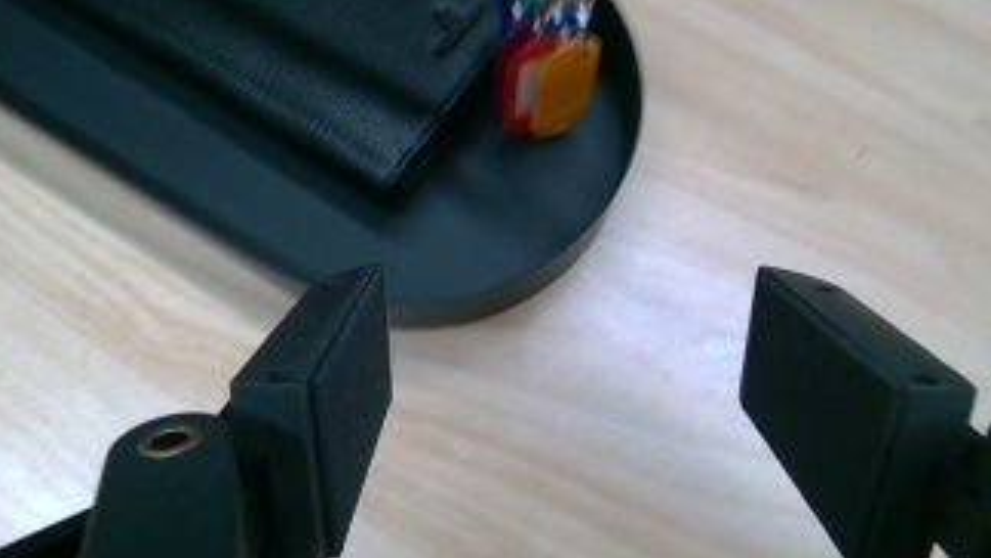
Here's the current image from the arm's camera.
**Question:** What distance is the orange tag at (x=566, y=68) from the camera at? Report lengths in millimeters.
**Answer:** 217 mm

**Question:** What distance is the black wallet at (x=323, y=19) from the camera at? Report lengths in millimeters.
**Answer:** 231 mm

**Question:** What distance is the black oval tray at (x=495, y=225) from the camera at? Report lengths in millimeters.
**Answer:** 232 mm

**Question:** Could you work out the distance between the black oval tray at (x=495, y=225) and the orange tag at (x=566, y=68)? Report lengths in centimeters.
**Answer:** 5.7 cm

